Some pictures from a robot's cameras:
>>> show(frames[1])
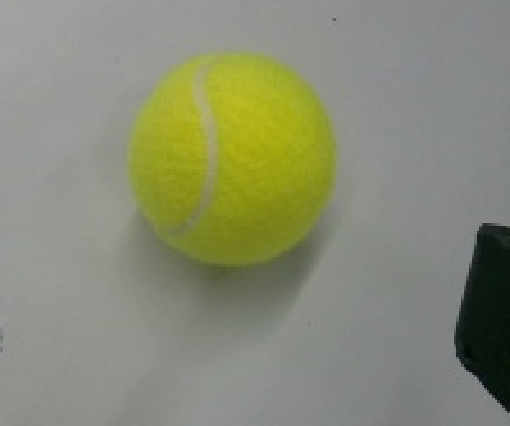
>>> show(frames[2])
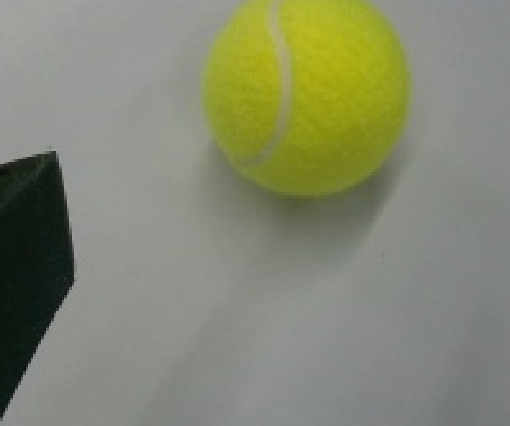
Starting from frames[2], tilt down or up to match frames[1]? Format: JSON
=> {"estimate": "up"}
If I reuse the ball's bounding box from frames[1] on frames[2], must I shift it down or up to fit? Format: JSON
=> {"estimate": "up"}
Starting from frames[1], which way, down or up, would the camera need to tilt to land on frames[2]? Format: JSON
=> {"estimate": "down"}
